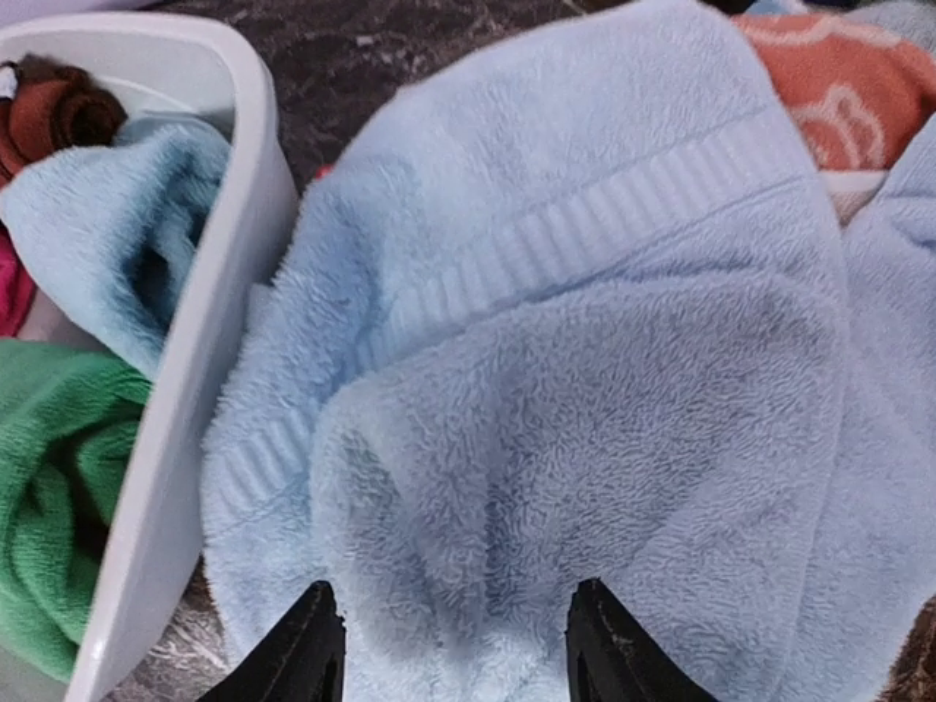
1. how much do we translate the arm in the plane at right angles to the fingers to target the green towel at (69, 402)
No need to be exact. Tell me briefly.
Roughly 10 cm to the left and 3 cm up.
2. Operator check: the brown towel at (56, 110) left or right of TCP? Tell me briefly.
Left, as far as I can tell.
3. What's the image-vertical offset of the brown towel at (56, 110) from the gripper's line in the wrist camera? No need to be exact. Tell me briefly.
12 cm up.
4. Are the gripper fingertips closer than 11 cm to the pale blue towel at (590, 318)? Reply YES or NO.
YES
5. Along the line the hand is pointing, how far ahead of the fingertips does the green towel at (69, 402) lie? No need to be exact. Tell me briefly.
3 cm forward.
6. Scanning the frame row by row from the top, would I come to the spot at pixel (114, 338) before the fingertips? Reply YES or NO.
YES.
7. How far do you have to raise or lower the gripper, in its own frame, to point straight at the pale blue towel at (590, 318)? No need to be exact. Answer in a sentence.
The TCP, moving up or down in the gripper's own frame to center on the pale blue towel at (590, 318), needs to go 5 cm up.
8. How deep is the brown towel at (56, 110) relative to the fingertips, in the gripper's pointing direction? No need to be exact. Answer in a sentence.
The brown towel at (56, 110) is 14 cm ahead.
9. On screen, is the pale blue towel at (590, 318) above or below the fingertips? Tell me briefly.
The pale blue towel at (590, 318) appears above the fingertips in the frame.
